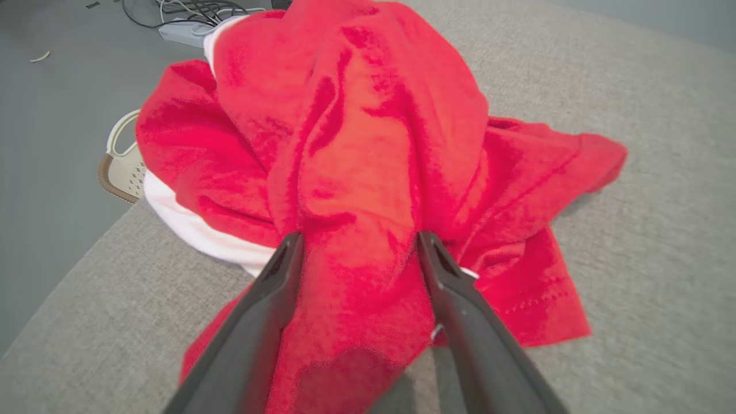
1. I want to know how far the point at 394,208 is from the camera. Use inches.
3.9 in.
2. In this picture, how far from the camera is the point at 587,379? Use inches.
About 3.3 in.
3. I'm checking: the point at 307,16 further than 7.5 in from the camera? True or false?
False.
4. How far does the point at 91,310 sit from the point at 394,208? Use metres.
Estimated: 0.138 m.
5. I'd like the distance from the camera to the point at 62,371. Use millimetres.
Close to 106 mm.
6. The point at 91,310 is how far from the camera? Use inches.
Maybe 4.6 in.
